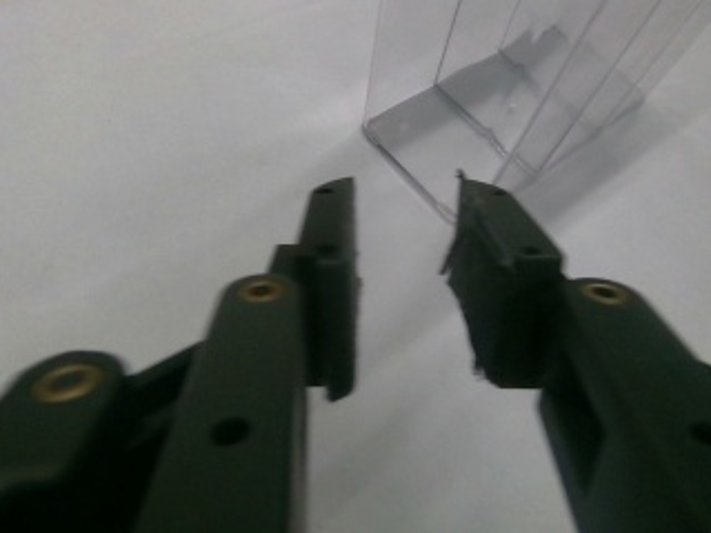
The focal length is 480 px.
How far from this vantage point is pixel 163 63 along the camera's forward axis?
0.189 meters

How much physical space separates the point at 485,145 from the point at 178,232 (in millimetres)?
117

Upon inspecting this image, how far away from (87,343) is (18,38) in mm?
132

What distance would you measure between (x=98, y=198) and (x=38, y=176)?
0.021 metres

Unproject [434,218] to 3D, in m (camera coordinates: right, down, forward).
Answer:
(0.028, -0.017, 0.167)

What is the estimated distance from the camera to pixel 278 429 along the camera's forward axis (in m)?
0.055

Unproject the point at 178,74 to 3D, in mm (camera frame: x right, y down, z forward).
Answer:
(-68, -74, 187)

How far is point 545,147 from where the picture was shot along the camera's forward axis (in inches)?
7.41

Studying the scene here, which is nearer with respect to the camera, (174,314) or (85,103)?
(174,314)

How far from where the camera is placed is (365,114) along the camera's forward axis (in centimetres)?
18.8

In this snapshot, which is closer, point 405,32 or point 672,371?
point 672,371

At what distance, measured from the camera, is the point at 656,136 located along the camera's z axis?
0.198 meters

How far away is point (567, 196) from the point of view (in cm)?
17.8

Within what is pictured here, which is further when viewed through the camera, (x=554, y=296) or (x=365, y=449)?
(x=365, y=449)

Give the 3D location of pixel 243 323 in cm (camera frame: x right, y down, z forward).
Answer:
(-1.7, 0.9, 7.4)

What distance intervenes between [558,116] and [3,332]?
7.86 inches

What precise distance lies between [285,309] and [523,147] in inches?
5.74

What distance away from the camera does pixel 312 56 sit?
0.658ft

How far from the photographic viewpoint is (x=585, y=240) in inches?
6.68

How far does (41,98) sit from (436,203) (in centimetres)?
14.6

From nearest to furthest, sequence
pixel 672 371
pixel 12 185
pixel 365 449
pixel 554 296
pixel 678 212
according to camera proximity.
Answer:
pixel 672 371 → pixel 554 296 → pixel 365 449 → pixel 12 185 → pixel 678 212

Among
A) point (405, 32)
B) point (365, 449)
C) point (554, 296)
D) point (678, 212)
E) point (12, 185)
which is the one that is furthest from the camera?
point (405, 32)

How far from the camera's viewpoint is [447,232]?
0.165 metres
